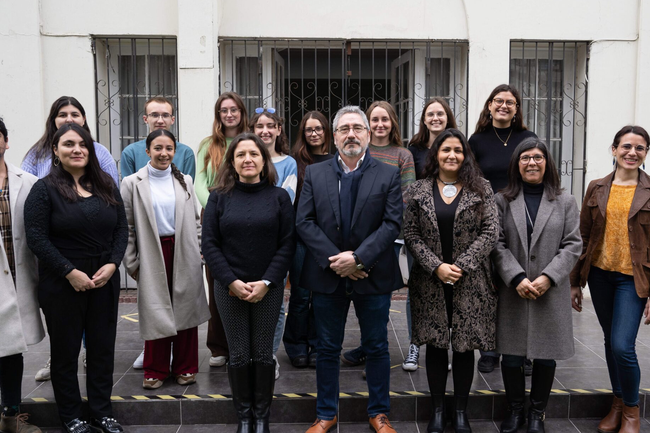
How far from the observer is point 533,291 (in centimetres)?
307

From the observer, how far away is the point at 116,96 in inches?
248

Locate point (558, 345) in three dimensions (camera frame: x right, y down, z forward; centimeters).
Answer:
(137, 76, 307)

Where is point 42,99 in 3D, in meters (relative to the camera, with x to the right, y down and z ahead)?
(-3.01, -1.26, 5.96)

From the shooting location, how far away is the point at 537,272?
3.13m

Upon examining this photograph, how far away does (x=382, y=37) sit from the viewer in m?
5.91

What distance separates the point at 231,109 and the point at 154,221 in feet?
3.31

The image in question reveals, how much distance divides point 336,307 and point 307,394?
2.62ft

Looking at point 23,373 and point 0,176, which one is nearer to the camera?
point 0,176

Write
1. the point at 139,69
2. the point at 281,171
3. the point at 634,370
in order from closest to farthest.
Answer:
the point at 634,370 → the point at 281,171 → the point at 139,69

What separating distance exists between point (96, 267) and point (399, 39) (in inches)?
161

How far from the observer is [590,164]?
5.96 meters

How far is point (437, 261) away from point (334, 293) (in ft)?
2.08

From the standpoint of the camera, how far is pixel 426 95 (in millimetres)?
6196

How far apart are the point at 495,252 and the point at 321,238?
1.07 m

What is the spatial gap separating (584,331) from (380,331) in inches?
107

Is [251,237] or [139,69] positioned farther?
[139,69]

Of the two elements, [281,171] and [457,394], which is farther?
[281,171]

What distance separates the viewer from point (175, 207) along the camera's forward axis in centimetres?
370

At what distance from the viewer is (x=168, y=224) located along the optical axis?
3.71m

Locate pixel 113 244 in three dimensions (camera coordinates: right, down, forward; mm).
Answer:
(-1285, 168, 3388)

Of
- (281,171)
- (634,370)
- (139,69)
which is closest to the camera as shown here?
(634,370)

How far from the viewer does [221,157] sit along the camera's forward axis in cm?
399
